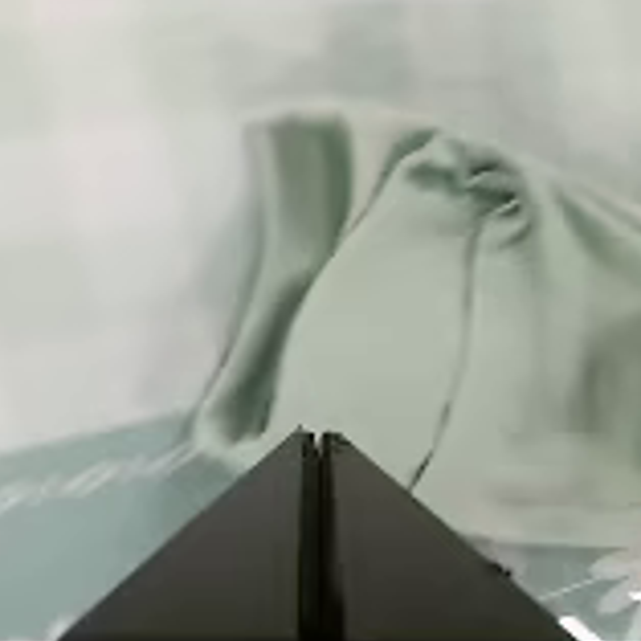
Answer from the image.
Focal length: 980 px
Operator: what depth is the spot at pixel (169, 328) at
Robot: About 38.4 cm.
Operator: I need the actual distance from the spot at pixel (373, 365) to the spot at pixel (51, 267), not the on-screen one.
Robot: About 14.2 cm.
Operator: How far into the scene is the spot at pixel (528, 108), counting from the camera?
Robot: About 44.8 cm.
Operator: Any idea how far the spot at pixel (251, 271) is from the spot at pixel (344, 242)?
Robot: About 4.4 cm.
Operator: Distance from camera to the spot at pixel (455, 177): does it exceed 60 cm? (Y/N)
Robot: N.
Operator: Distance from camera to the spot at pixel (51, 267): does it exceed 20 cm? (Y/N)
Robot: Y.
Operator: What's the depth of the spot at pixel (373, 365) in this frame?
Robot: About 42.3 cm.
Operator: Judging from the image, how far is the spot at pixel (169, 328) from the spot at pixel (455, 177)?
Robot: About 14.4 cm.
